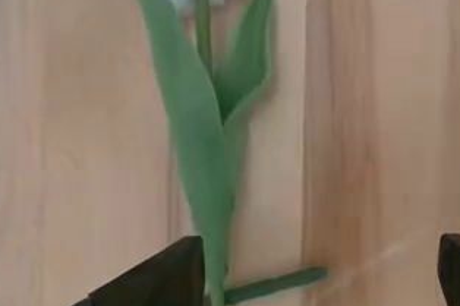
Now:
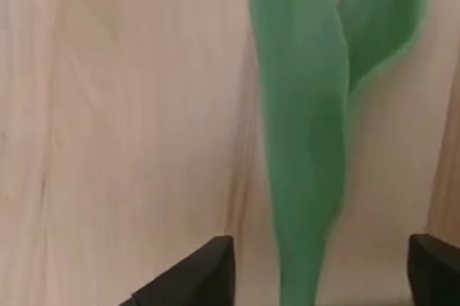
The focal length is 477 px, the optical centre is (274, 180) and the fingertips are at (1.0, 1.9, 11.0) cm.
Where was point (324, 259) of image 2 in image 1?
[232, 240]
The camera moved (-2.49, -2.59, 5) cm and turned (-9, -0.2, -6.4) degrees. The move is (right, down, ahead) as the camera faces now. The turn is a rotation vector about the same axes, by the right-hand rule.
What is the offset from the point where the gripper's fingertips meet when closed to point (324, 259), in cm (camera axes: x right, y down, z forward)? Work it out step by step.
In image 1: (232, 240)
Lens distortion: small
Corrected for the turn = (232, 240) rotated by (9, 0.2, 6.4) degrees = (232, 160)
Parallax in y = 160 - 259 = -99 px
Pixels from centre = 160 - 180 = -20 px
Depth = (focal length * move down - pixels from centre * move ahead) / parallax = (477 * (-2.59) - (-20) * 5) / (-99) = (-1235.43 - (-100)) / (-99) = -1135.43 / (-99) = 11.5 cm
Right of the camera = (x - centre x) * depth / focal length = (324 - 274) * 11.5 / 477 = 1.2 cm
Down from the camera = (y - centre y) * depth / focal length = (259 - 180) * 11.5 / 477 = 1.9 cm
From the fingertips = (right, down, depth) - fingertips = (1.2, 1.9, 11.5) - (1.0, 1.9, 11.0) = (0.2, 0.0, 0.5) cm
Between the fingers? maybe
